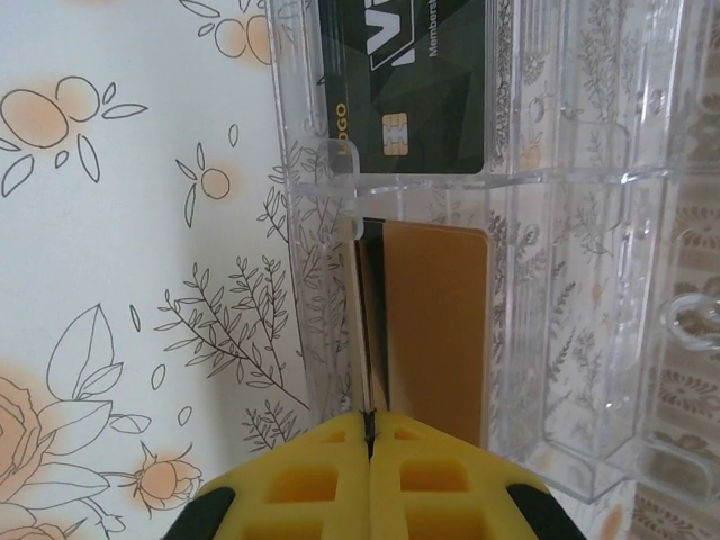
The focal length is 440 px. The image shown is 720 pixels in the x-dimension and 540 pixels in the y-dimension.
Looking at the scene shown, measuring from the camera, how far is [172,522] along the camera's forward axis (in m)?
0.14

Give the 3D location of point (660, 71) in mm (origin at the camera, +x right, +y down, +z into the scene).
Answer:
(177, -118, 259)

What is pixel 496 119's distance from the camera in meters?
0.18

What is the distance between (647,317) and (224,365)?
31.1 cm

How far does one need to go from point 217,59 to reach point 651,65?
9.97 inches

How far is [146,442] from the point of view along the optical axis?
126 millimetres

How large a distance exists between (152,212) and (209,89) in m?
0.04

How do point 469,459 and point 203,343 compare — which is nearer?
point 469,459

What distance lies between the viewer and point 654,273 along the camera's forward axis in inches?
12.20

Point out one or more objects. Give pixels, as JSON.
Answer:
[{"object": "black credit card", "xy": [405, 84]}, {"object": "clear plastic box", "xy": [585, 225]}, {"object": "tan card", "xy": [440, 327]}]

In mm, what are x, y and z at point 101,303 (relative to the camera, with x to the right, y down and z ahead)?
(-68, 9, 112)

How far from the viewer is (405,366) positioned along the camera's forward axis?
0.12 m

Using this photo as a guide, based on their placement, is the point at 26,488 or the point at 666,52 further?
the point at 666,52

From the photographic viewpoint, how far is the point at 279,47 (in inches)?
4.95

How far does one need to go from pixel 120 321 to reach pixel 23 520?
0.06 m

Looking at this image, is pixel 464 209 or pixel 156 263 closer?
pixel 156 263

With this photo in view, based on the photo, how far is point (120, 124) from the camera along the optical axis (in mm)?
107

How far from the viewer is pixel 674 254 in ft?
1.15
